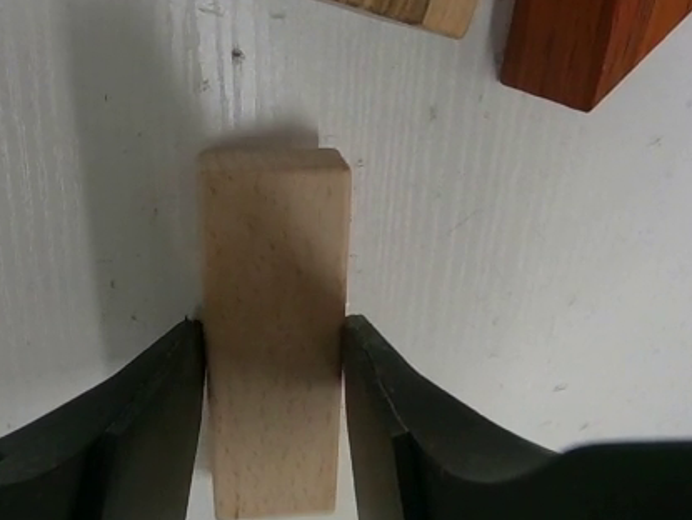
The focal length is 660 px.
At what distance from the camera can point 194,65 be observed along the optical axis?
12.4 centimetres

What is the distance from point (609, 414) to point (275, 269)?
0.16 metres

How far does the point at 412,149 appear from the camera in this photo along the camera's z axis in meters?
0.15

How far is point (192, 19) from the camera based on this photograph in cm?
12.0

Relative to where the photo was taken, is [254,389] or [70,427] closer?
[70,427]

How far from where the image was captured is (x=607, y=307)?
0.21 metres

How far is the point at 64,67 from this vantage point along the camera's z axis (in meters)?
0.11

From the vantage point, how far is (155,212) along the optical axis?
134 mm

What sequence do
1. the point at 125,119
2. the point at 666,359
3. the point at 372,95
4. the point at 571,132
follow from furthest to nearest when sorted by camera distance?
the point at 666,359 → the point at 571,132 → the point at 372,95 → the point at 125,119

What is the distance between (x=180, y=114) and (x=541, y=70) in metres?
0.08

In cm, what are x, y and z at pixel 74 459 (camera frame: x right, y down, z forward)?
(-3.0, 2.2, 7.0)

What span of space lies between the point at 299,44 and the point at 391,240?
5.4 cm

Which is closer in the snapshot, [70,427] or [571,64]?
[70,427]

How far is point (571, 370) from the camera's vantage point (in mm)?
215

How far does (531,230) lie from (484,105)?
0.135 feet

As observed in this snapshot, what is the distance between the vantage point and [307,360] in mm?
142

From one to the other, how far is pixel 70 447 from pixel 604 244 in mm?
163

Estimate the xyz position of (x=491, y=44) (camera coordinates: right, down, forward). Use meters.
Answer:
(0.033, -0.049, 0.151)

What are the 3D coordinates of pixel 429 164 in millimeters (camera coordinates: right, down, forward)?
(19, -23, 157)

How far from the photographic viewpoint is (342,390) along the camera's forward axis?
0.480 ft

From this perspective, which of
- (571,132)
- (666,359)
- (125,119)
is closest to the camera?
(125,119)

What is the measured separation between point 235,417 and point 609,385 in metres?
0.14

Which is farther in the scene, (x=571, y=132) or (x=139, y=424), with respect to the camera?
(x=571, y=132)
